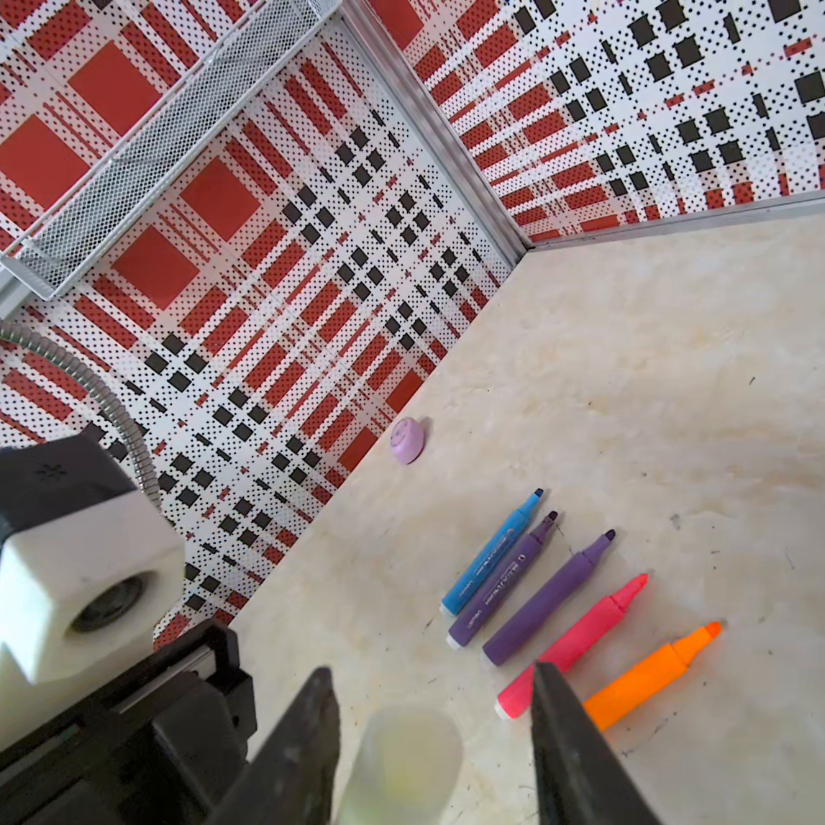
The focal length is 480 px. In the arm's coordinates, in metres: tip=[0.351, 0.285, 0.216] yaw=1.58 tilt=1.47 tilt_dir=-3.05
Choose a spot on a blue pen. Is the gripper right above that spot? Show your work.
Blue pen: at (489, 556)
Spot straight below the gripper: below the picture
Error right in the picture ≈ -0.092 m
Error up in the picture ≈ 0.218 m
Picture right, in the arm's axes = (cos(yaw), sin(yaw)) = (cos(1.58), sin(1.58)) = (-0.009, 1.000)
Picture up, in the arm's axes = (-sin(yaw), cos(yaw)) = (-1.000, -0.009)
Move = error right × picture right + error up × picture up = -0.092 × (-0.009, 1.000) + 0.218 × (-1.000, -0.009) = (-0.217, -0.094) m
New position = tip + move = (0.351, 0.285) + (-0.217, -0.094) = (0.134, 0.191) m
Distance to move = √((-0.217)² + (-0.094)²) = 0.236 m
Lined up (within 0.02 m)? 0.236 ≥ 0.02, so no
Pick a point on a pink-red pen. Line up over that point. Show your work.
Pink-red pen: at (575, 646)
Spot straight below the gripper: below the picture
Error right in the picture ≈ -0.042 m
Error up in the picture ≈ 0.127 m
Picture right, in the arm's axes = (cos(yaw), sin(yaw)) = (cos(1.58), sin(1.58)) = (-0.009, 1.000)
Picture up, in the arm's axes = (-sin(yaw), cos(yaw)) = (-1.000, -0.009)
Move = error right × picture right + error up × picture up = -0.042 × (-0.009, 1.000) + 0.127 × (-1.000, -0.009) = (-0.127, -0.043) m
New position = tip + move = (0.351, 0.285) + (-0.127, -0.043) = (0.224, 0.242) m
Distance to move = √((-0.127)² + (-0.043)²) = 0.134 m
Lined up before the move (within 0.02 m)? 0.134 ≥ 0.02, so no
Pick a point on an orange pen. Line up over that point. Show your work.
Orange pen: at (654, 673)
Spot straight below the gripper: below the picture
Error right in the picture ≈ -0.002 m
Error up in the picture ≈ 0.096 m
Picture right, in the arm's axes = (cos(yaw), sin(yaw)) = (cos(1.58), sin(1.58)) = (-0.009, 1.000)
Picture up, in the arm's axes = (-sin(yaw), cos(yaw)) = (-1.000, -0.009)
Move = error right × picture right + error up × picture up = -0.002 × (-0.009, 1.000) + 0.096 × (-1.000, -0.009) = (-0.096, -0.003) m
New position = tip + move = (0.351, 0.285) + (-0.096, -0.003) = (0.255, 0.282) m
Distance to move = √((-0.096)² + (-0.003)²) = 0.096 m
Lined up before the move (within 0.02 m)? 0.096 ≥ 0.02, so no
